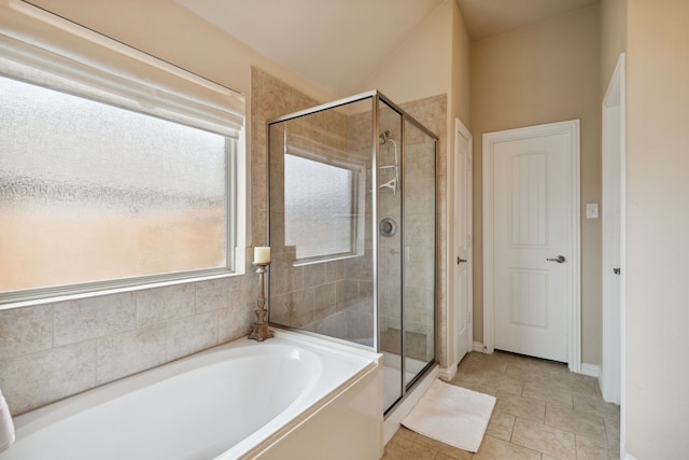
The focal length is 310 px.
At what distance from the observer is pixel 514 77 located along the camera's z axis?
2.90 metres

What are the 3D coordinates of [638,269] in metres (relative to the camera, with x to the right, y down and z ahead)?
(1.40, 0.19, 1.49)

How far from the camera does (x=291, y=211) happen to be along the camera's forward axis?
7.11ft

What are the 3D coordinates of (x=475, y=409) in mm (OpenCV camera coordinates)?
(864, 1187, 2070)

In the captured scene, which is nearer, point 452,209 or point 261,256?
point 261,256

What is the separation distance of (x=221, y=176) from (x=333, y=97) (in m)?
1.32

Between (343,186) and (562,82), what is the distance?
7.16 feet

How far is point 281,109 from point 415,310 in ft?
5.74

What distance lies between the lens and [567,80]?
105 inches

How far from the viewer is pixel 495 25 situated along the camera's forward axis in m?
2.84

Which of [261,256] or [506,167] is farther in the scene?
[506,167]

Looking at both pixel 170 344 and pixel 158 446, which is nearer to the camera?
pixel 158 446

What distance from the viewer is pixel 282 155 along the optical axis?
7.05 feet

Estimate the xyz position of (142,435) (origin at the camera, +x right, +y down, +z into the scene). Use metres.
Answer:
(-0.85, 0.86, 1.32)

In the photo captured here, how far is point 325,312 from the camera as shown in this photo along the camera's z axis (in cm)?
219

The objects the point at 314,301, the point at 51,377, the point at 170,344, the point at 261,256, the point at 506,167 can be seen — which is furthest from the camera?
the point at 506,167

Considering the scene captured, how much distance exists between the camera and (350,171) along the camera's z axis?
2113 millimetres

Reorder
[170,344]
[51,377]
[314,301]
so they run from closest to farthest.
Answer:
[51,377]
[170,344]
[314,301]

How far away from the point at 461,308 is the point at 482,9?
100 inches

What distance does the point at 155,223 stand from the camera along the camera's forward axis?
1598 millimetres

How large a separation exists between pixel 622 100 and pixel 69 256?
8.80 ft

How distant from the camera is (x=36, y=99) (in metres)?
1.23

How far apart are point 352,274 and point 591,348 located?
7.04ft
